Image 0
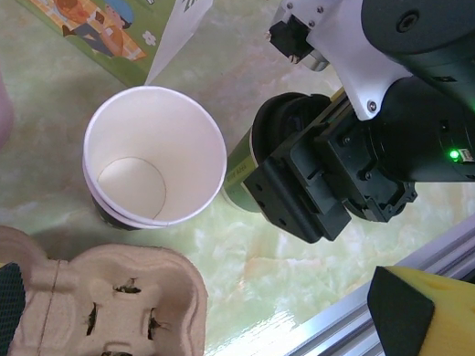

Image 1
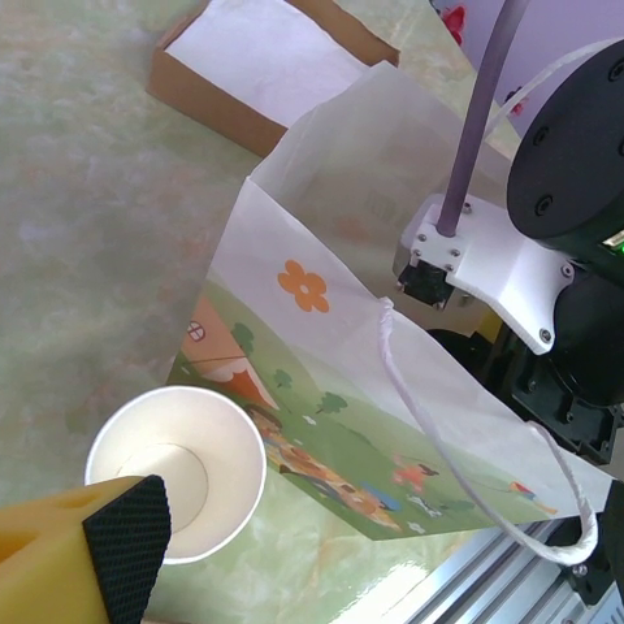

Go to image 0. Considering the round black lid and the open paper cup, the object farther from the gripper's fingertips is the open paper cup.
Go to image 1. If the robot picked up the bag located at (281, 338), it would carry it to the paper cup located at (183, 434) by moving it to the left in the frame.
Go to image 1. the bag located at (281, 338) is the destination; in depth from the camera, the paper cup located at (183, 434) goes closer
